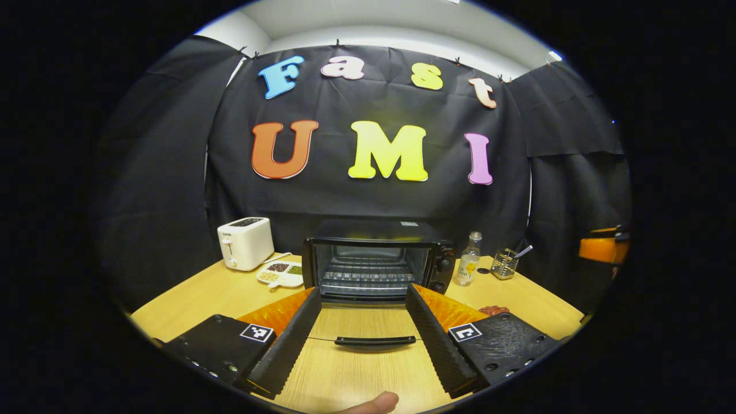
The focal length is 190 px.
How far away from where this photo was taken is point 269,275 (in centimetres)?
44.8

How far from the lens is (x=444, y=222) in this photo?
2.433 ft

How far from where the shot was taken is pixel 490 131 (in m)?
0.691

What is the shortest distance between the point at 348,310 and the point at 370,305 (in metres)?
0.053

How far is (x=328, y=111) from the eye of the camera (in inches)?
26.43

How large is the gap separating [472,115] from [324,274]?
3.296ft

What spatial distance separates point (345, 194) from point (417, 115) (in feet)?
1.722

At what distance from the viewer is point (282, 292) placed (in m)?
0.399

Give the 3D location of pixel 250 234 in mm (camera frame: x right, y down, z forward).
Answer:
(-341, 82, 464)

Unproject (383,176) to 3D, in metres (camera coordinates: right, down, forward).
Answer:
(0.071, -0.154, 0.721)

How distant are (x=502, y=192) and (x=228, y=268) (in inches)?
47.97

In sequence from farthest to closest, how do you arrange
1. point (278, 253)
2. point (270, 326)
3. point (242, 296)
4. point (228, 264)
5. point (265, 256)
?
point (278, 253)
point (265, 256)
point (228, 264)
point (242, 296)
point (270, 326)

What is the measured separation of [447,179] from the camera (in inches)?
28.47

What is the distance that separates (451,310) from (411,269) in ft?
1.266

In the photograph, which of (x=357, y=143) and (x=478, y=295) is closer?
(x=478, y=295)

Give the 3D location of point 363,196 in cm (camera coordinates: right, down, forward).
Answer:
(-0.7, -6.1, 71.6)

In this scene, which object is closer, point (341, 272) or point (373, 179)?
point (341, 272)

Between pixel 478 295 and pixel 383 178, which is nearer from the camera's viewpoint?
pixel 478 295

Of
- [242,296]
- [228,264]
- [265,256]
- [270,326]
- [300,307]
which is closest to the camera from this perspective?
[270,326]

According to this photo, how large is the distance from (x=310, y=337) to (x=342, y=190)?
57.9cm

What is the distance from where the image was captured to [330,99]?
2.165 feet

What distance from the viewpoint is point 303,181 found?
690 millimetres

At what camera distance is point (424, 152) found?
2.362 feet
